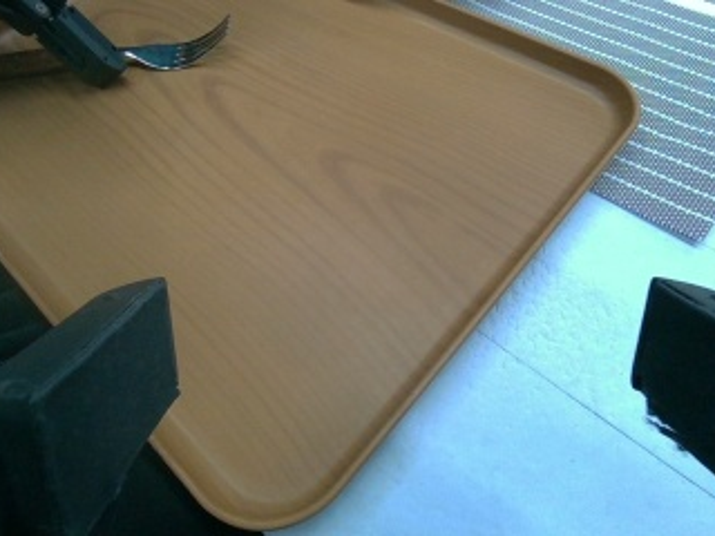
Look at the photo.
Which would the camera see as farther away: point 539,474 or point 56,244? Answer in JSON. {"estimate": "point 56,244"}
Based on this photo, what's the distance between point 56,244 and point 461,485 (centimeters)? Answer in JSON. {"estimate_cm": 21.4}
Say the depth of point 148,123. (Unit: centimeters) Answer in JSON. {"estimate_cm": 27.3}
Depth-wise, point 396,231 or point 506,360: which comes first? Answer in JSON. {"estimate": "point 506,360"}
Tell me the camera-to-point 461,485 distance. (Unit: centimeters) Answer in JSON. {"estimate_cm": 16.8}
